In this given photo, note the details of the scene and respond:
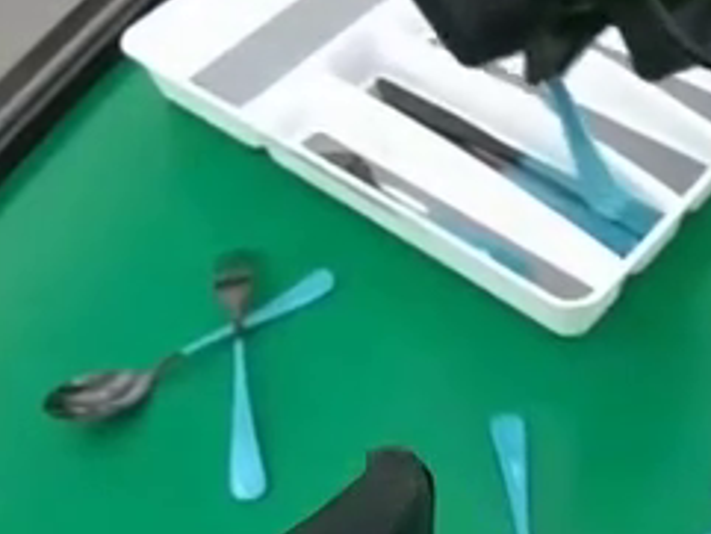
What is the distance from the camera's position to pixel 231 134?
64.5 centimetres

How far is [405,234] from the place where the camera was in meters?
0.557

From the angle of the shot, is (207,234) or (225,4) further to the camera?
(225,4)

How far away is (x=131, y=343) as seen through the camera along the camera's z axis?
568 millimetres

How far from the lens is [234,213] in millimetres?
620

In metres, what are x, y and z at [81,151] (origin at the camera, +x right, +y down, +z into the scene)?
(-0.182, -0.076, 0.683)

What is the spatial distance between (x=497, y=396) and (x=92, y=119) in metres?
0.367

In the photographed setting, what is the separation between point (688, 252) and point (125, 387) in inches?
12.71

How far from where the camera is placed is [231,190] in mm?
634

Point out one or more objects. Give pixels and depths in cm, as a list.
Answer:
- tray [482,140]: 60.3 cm

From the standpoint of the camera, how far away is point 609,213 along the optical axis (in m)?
0.545

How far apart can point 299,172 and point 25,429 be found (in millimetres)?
216

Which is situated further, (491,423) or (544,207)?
(544,207)

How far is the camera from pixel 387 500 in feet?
0.285

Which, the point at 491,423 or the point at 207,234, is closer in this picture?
the point at 491,423

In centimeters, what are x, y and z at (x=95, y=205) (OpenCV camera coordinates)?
(-16.3, -3.8, 64.6)

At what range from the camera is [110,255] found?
24.27 inches

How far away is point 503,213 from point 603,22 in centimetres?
14.1
